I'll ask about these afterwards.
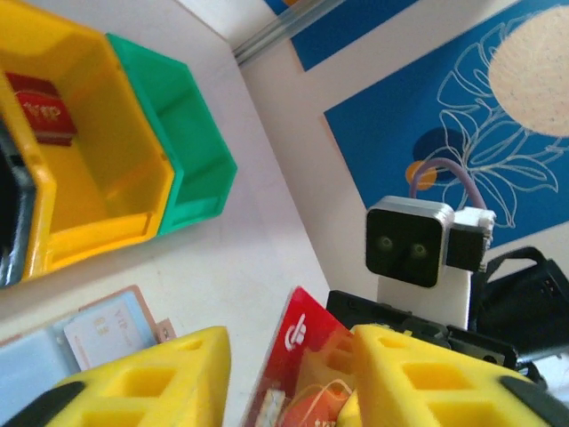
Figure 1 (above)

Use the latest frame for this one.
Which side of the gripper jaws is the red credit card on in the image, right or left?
Left
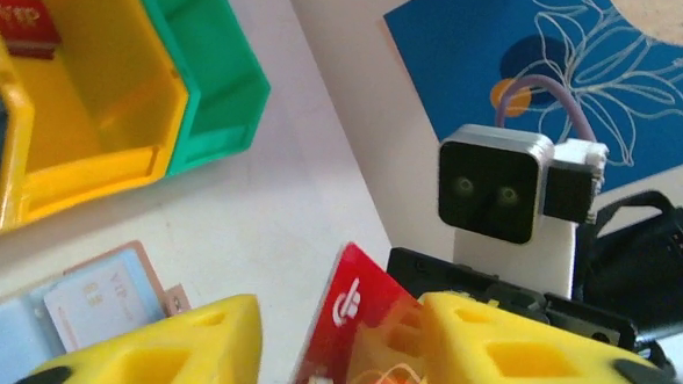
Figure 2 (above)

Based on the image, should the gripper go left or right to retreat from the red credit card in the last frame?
Right
